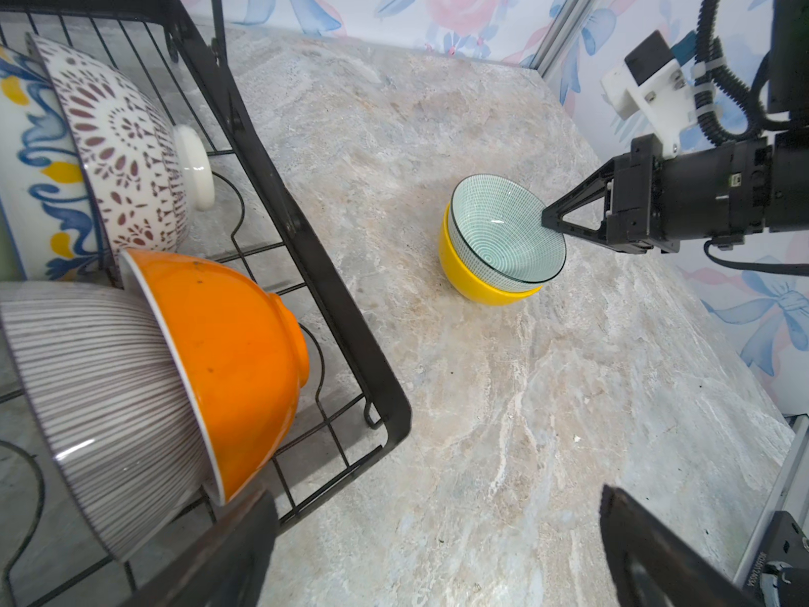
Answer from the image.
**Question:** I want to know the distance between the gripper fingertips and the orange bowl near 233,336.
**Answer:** 0.098 meters

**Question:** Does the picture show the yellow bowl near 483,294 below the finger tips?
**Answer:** No

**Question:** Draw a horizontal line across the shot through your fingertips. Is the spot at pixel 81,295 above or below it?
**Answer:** Above

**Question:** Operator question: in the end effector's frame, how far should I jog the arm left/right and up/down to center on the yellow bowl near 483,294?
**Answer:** Right: 0.037 meters and down: 0.034 meters

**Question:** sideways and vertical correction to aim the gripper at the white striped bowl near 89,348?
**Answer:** Left: 0.116 meters and up: 0.027 meters

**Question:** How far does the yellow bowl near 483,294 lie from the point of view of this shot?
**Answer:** 0.294 meters

